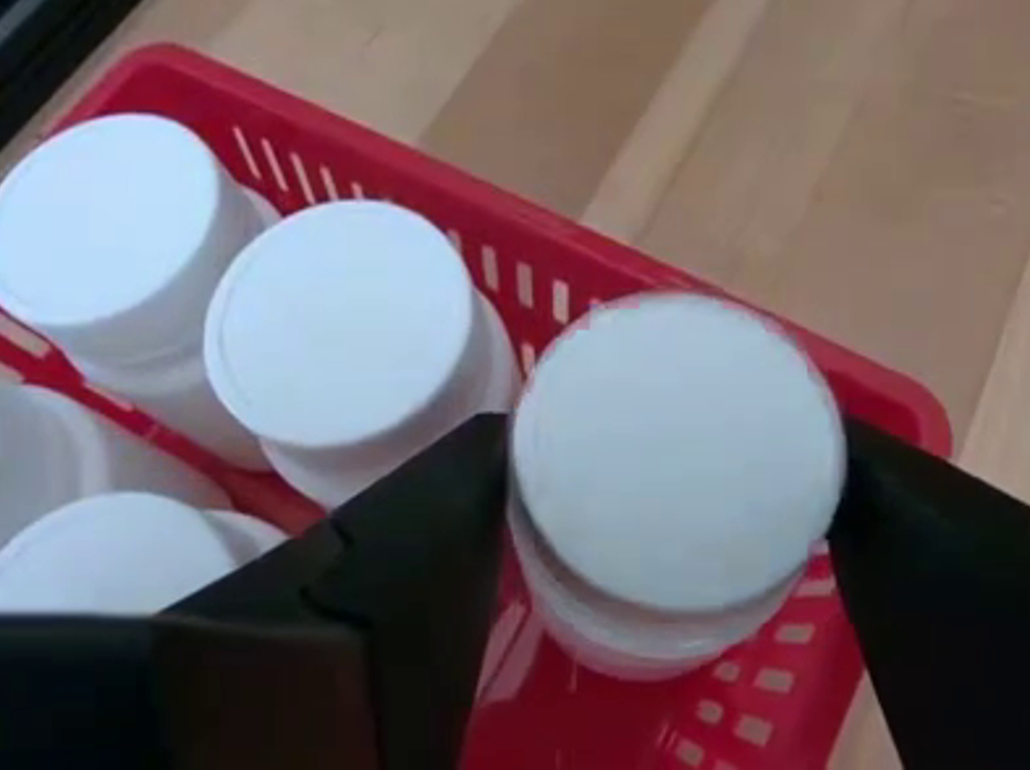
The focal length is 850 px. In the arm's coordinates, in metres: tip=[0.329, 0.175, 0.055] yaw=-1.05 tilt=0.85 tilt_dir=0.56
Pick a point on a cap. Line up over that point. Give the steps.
Cap: pixel (677, 451)
Going straight down, the gripper lands at: (642, 455)
Offset right in the image ≈ 0.003 m
Offset up in the image ≈ -0.007 m
Image right, in the arm's axes = (cos(yaw), sin(yaw)) = (cos(-1.05), sin(-1.05)) = (0.498, -0.867)
Image up, in the arm's axes = (-sin(yaw), cos(yaw)) = (0.867, 0.498)
Move = offset right × image right + offset up × image up = 0.003 × (0.498, -0.867) + (-0.007) × (0.867, 0.498) = (-0.005, -0.006) m
Goal = tip + move = (0.329, 0.175) + (-0.005, -0.006) = (0.324, 0.169) m
Distance to move = √((-0.005)² + (-0.006)²) = 0.008 m
Lined up to begin with (within 0.02 m)? 0.008 < 0.02, so yes
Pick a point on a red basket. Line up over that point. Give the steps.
Red basket: pixel (583, 276)
Going straight down, the gripper lands at: (642, 455)
Offset right in the image ≈ -0.007 m
Offset up in the image ≈ 0.030 m
Image right, in the arm's axes = (cos(yaw), sin(yaw)) = (cos(-1.05), sin(-1.05)) = (0.498, -0.867)
Image up, in the arm's axes = (-sin(yaw), cos(yaw)) = (0.867, 0.498)
Move = offset right × image right + offset up × image up = -0.007 × (0.498, -0.867) + 0.030 × (0.867, 0.498) = (0.023, 0.021) m
Goal = tip + move = (0.329, 0.175) + (0.023, 0.021) = (0.352, 0.196) m
Distance to move = √(0.023² + 0.021²) = 0.031 m
Lined up to begin with (within 0.02 m)? 0.031 ≥ 0.02, so no
